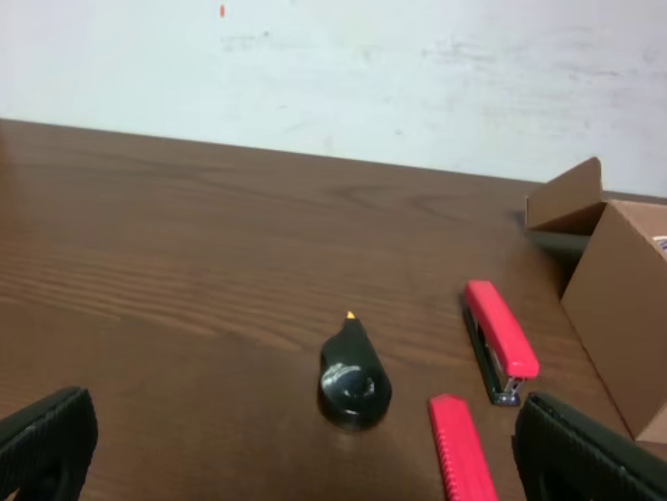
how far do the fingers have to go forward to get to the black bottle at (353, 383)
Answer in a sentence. Along the tool axis, the black bottle at (353, 383) sits beyond the tool tip by 14.4cm.
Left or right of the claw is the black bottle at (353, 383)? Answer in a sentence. In this image, the black bottle at (353, 383) sits on the gripper's right.
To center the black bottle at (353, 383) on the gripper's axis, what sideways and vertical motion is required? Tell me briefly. It's 3.2cm right and 12.2cm down.
